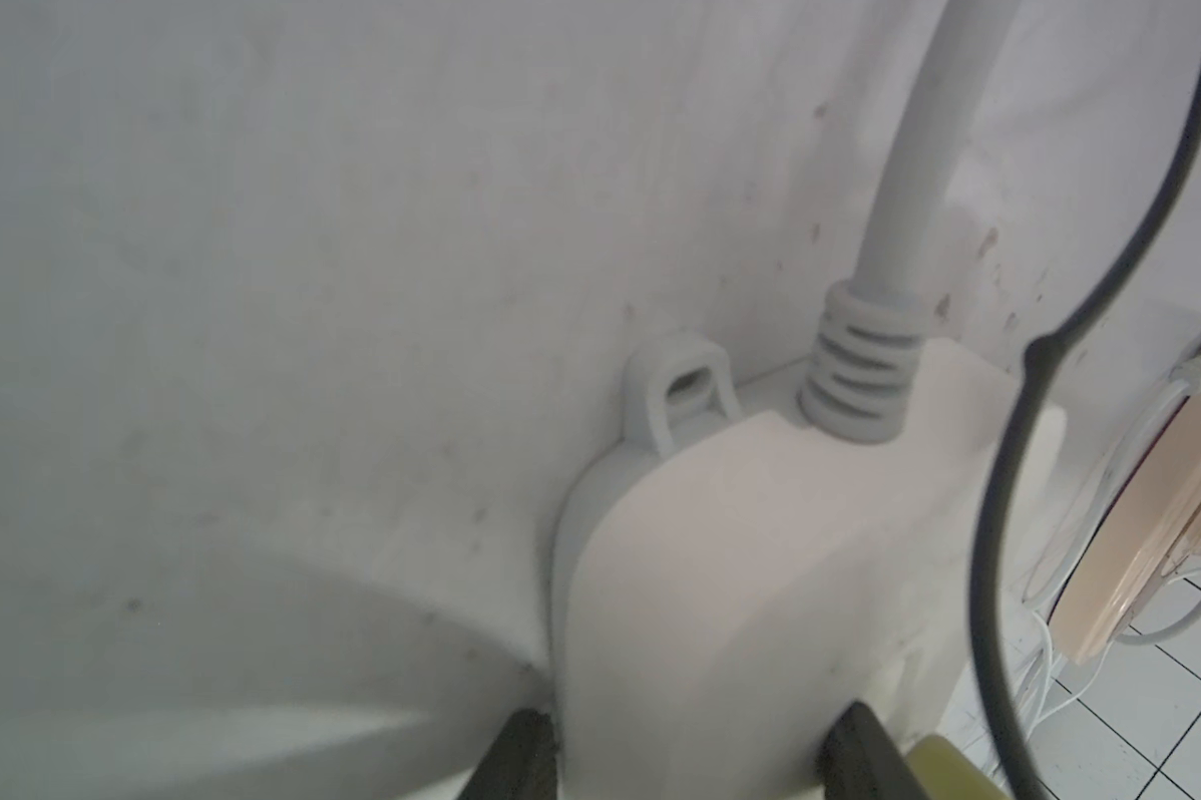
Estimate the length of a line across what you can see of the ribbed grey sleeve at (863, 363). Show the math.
Real span ≈ 1.2 cm
Opposite edges: (812, 348), (915, 378)
Span in the image = √((915 - 812)² + (378 - 348)²) = 107 px
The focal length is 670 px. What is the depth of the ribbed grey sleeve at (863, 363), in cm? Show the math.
Distance from the camera = focal length · real span / span in the image = 670 · 1.2 / 107 = 7.5 cm
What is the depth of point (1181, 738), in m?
0.630
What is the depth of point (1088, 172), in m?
0.121
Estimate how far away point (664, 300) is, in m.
0.071
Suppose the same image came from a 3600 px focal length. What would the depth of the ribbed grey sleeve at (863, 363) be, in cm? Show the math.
Distance from the camera = focal length · real span / span in the image = 3600 · 1.2 / 107 = 40.4 cm
